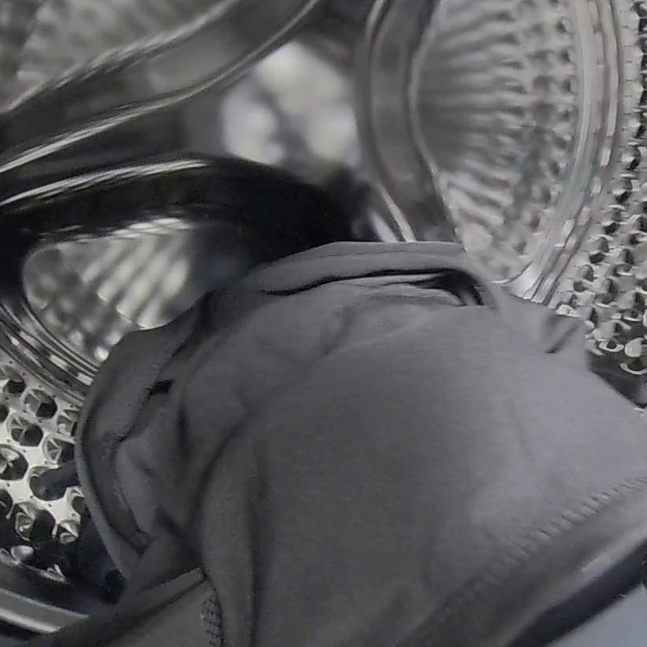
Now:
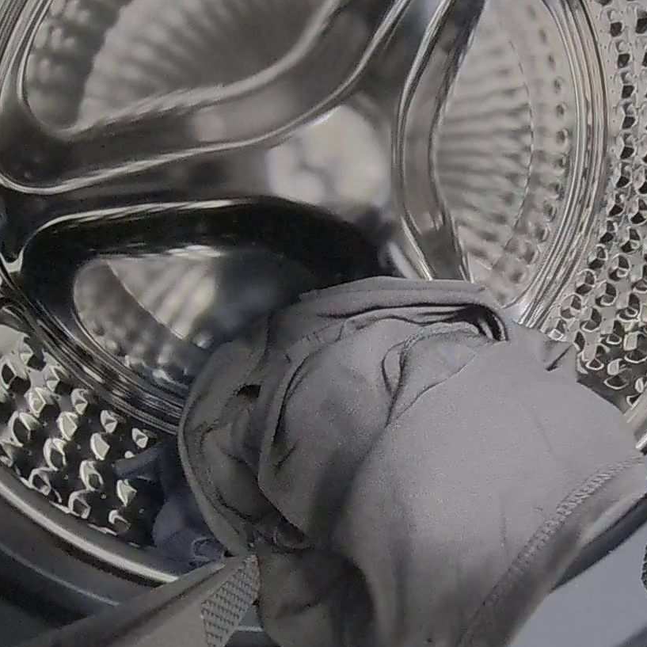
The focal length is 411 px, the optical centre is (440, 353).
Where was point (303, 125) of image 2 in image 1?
[254, 75]
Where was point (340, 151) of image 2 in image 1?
[308, 108]
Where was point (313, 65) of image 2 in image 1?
[259, 6]
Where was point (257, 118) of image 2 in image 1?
[199, 71]
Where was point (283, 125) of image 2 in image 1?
[223, 73]
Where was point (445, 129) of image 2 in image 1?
[431, 81]
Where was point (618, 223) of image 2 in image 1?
[636, 180]
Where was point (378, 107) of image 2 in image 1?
[349, 56]
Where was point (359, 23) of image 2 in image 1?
out of view
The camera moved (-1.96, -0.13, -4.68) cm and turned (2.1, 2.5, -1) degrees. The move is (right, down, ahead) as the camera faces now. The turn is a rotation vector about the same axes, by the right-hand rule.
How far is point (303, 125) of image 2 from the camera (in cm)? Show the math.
In image 1: (254, 75)
Lens distortion: too large to triangulate
Depth by eye: about 23.2 cm
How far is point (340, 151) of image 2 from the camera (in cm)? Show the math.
In image 1: (308, 108)
Lens distortion: too large to triangulate
Depth by eye: about 25.0 cm
